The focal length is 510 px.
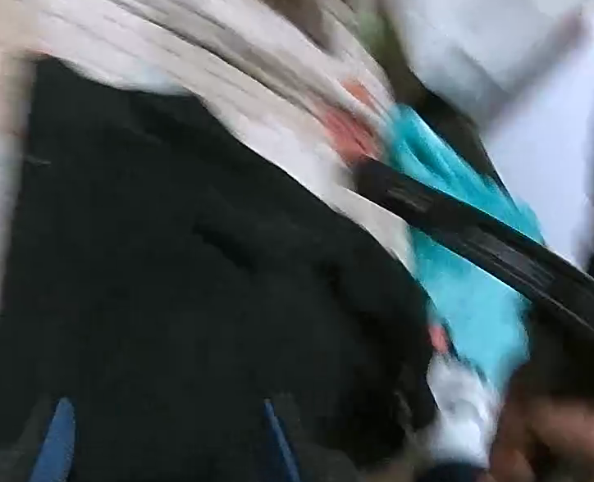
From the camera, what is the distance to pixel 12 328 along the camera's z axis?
160 mm

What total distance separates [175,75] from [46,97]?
11.6 cm

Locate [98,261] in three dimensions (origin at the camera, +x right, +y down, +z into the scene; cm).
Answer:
(-8.3, 0.8, 20.0)

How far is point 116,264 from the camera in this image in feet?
0.68

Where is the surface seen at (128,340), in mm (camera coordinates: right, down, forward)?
(-69, 41, 198)

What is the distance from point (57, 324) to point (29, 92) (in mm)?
110

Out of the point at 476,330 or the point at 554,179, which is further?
the point at 554,179

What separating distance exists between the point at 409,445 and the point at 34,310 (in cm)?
31.1

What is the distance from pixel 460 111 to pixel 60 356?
2.103 feet

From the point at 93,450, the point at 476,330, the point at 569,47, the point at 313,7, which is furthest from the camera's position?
the point at 569,47

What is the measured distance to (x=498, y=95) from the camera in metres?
0.65

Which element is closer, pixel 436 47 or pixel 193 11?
pixel 193 11

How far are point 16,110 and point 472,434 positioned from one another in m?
0.39

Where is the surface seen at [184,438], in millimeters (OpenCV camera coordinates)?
(-45, 84, 199)

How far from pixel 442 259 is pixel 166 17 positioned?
0.34m

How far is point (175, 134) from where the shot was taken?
0.871 feet

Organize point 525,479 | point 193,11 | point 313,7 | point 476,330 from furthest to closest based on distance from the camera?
1. point 313,7
2. point 476,330
3. point 193,11
4. point 525,479

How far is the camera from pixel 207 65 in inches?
13.50

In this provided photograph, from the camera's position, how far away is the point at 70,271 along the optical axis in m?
0.19

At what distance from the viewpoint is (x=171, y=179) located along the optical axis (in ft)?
0.82

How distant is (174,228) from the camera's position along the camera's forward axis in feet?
0.79

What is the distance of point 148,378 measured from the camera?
0.649 ft

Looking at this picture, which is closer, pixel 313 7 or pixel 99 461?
pixel 99 461
